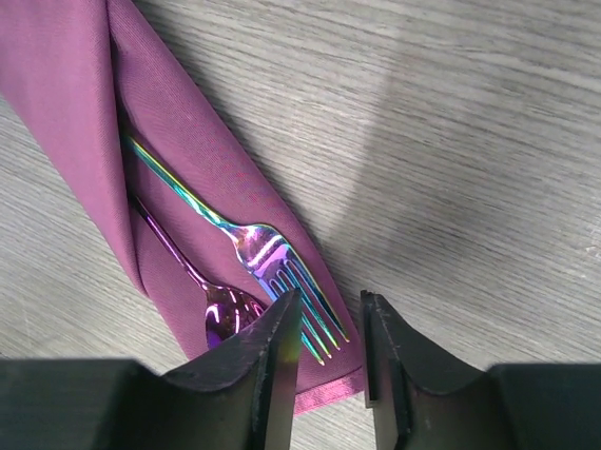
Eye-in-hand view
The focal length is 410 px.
[request] How far in the gripper's pointing direction does the thin iridescent utensil seen at column 266, row 253 lie beyond the fingertips? Roughly is fine. Say it as you would aloud.
[reply] two centimetres
[request] In the direction the gripper is pointing, how far off is the cloth seen at column 85, row 63? Roughly is fine. Say it as you would aloud.
[reply] six centimetres
[request] The spoon seen at column 233, row 308 — depth? Roughly is fine. Say it as you would aloud.
[reply] eighteen centimetres
[request] Need the left-right offset of the spoon seen at column 233, row 308 wrt the fingertips. Roughly is fine. Say it as you would aloud.
[reply] four centimetres left
[request] Give the lateral move that would center the gripper on the cloth seen at column 85, row 63. Roughly is fine. Say it as you would aloud.
[reply] nine centimetres left
[request] Is the thin iridescent utensil seen at column 266, row 253 on the left or right of the gripper as seen in the photo?
[reply] left
